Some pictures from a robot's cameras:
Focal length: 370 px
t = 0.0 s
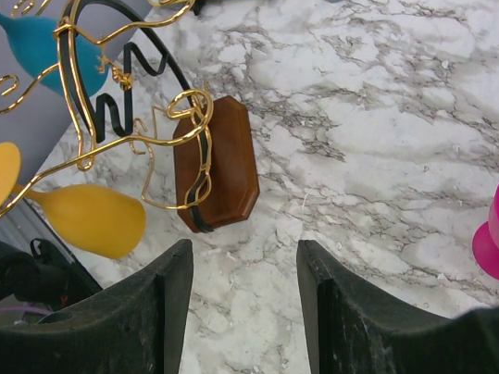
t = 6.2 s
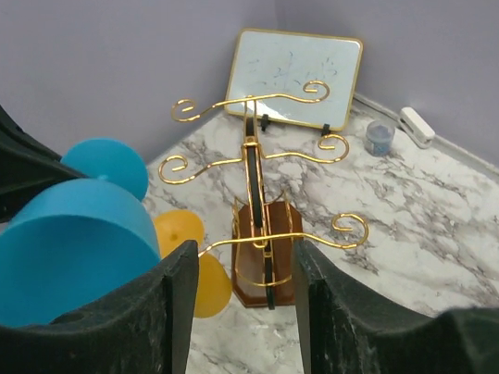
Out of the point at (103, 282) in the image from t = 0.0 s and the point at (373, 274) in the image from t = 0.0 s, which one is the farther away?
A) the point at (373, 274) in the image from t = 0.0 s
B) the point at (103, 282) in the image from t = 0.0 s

B

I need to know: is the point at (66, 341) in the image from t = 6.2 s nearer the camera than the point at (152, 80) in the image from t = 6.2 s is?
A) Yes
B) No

A

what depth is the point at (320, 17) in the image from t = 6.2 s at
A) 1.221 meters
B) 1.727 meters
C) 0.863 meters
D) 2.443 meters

C

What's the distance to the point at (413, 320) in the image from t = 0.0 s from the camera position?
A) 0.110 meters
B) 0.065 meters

B

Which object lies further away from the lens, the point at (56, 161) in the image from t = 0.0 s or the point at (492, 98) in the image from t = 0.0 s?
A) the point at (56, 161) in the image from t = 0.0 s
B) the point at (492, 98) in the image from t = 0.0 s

A

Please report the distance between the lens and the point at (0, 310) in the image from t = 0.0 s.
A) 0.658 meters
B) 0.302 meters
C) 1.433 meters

A

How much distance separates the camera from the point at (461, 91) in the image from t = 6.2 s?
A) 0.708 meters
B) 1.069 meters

A

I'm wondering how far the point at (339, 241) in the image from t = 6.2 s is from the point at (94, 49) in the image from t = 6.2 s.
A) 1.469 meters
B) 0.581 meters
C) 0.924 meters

B

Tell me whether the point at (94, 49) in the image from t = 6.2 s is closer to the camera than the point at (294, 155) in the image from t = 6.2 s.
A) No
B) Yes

B

